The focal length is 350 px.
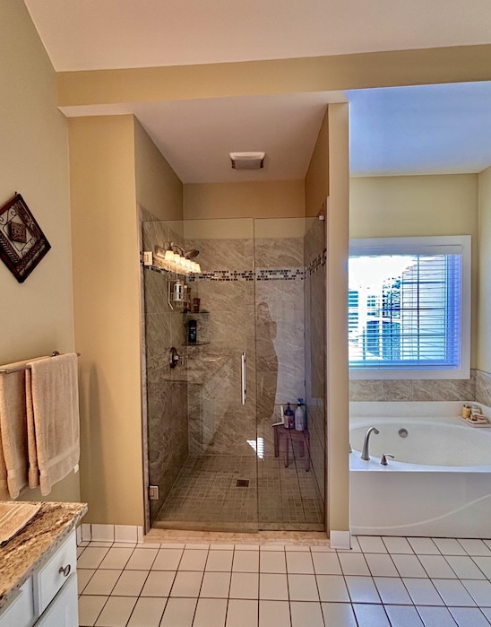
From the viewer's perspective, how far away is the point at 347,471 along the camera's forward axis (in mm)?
2051

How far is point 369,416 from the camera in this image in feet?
10.1

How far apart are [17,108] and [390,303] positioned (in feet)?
9.64

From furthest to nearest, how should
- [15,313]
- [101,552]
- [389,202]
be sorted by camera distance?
[389,202], [101,552], [15,313]

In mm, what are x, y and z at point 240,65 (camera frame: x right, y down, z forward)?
(-26, -1356, 1996)

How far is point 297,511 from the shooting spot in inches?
91.9

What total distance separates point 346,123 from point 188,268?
153 cm

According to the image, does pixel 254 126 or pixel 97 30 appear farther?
pixel 254 126

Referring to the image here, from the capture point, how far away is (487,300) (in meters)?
2.96

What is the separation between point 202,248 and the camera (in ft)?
9.68

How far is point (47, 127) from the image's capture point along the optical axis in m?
1.98

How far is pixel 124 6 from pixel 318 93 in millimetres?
1048

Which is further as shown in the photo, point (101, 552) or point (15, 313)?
point (101, 552)

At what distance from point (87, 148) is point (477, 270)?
3.20m

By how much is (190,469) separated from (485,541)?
6.92 ft

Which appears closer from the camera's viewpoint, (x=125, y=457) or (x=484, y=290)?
(x=125, y=457)

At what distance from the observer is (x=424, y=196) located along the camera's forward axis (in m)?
3.14

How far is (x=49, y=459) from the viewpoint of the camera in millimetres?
1657

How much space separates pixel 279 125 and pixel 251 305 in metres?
1.26

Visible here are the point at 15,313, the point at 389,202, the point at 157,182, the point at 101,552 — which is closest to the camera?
the point at 15,313

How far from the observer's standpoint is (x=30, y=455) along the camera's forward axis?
5.18ft

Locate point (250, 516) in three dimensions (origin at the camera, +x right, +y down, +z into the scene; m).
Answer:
(0.03, 1.38, 2.30)

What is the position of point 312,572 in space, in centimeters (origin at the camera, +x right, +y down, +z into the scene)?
(37, 143, 184)
